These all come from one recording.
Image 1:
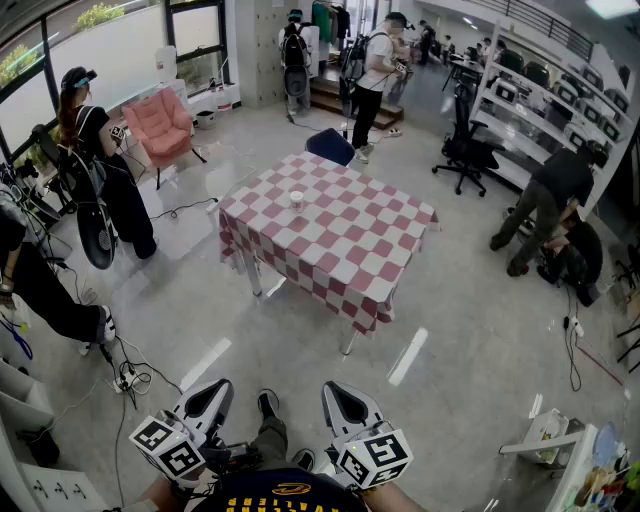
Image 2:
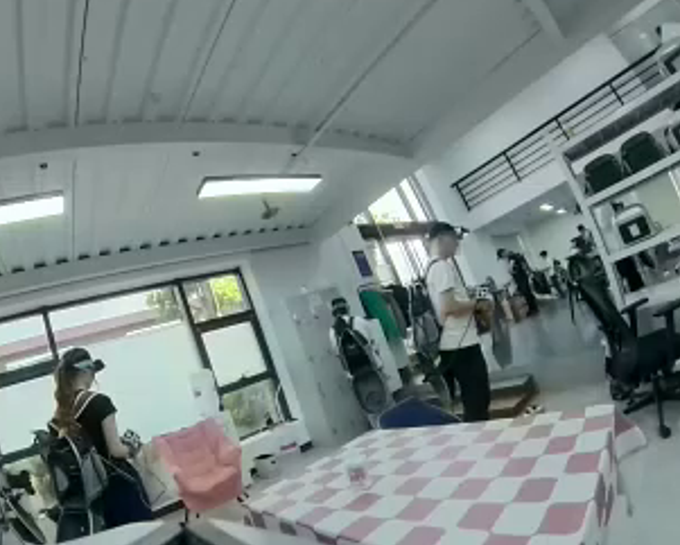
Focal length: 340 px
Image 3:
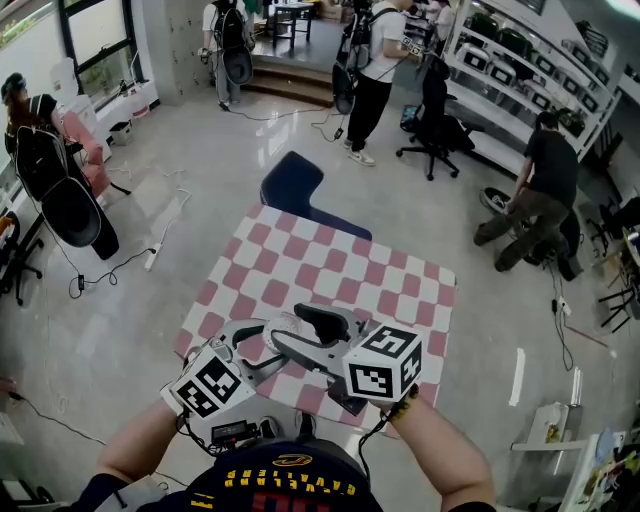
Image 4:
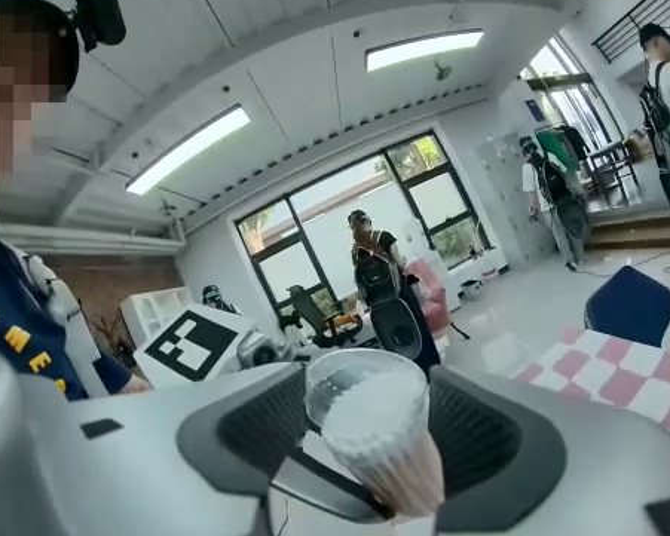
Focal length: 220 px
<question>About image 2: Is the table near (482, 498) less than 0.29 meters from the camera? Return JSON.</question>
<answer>{"answer": false}</answer>
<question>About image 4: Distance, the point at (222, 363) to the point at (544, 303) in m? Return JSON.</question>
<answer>{"answer_m": 2.61}</answer>
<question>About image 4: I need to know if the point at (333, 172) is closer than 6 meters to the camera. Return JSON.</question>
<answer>{"answer": true}</answer>
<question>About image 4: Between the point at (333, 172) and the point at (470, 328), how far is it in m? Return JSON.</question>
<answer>{"answer_m": 2.92}</answer>
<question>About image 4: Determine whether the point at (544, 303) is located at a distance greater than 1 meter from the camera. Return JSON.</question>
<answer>{"answer": true}</answer>
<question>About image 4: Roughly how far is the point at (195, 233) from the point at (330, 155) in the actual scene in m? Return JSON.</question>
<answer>{"answer_m": 2.48}</answer>
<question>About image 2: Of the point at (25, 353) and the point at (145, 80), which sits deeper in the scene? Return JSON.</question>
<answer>{"answer": "point at (25, 353)"}</answer>
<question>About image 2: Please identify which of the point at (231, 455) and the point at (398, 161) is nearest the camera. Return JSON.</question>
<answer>{"answer": "point at (231, 455)"}</answer>
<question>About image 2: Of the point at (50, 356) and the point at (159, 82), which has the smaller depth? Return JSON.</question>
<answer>{"answer": "point at (159, 82)"}</answer>
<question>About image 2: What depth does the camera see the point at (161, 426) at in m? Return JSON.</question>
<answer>{"answer_m": 3.13}</answer>
